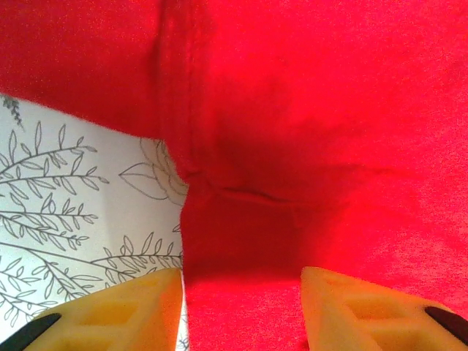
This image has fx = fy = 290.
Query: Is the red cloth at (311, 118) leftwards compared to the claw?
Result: nope
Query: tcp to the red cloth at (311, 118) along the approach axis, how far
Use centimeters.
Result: 1.8 centimeters
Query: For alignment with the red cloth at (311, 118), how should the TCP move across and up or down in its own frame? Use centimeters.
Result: right 2.1 centimeters, then up 4.9 centimeters
